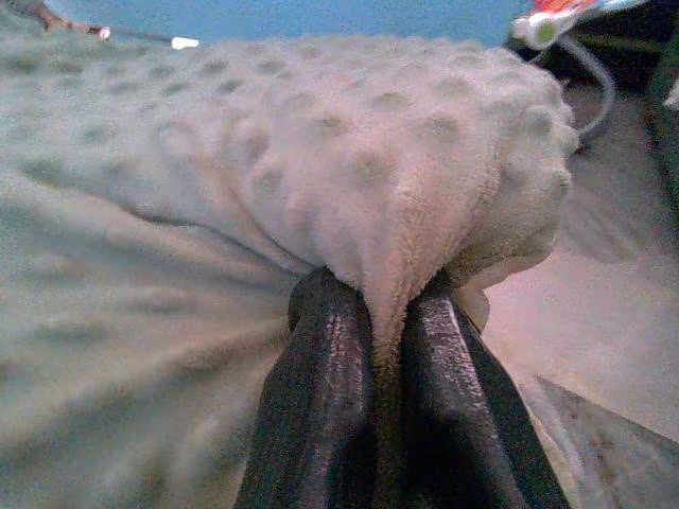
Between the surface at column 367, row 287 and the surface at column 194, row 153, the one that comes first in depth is the surface at column 367, row 287.
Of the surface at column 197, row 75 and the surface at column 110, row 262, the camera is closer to the surface at column 110, row 262.
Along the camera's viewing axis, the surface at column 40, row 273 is 10 cm out.
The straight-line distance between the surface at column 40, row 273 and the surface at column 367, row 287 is 8 cm.
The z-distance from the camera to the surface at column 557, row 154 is 10 cm.
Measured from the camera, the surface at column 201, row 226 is 11 cm away.
